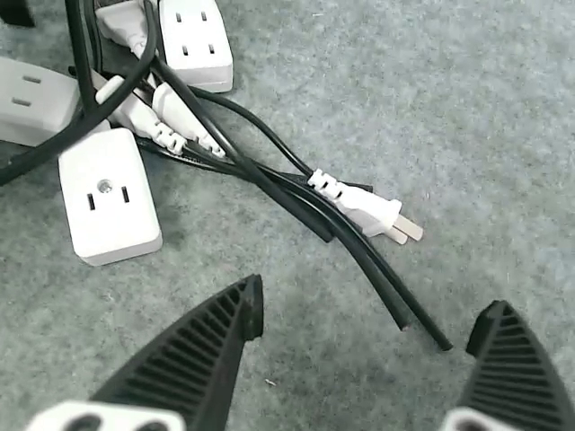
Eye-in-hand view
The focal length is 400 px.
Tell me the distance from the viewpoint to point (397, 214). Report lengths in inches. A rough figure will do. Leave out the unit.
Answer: 7
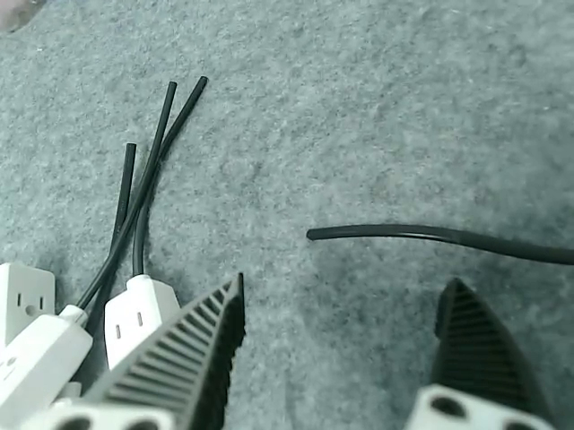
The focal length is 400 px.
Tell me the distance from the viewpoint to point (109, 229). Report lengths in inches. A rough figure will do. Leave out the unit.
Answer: 8
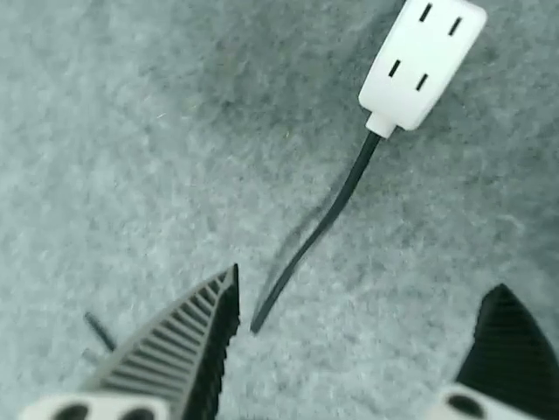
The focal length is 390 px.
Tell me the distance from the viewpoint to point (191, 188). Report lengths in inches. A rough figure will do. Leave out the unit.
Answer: 9
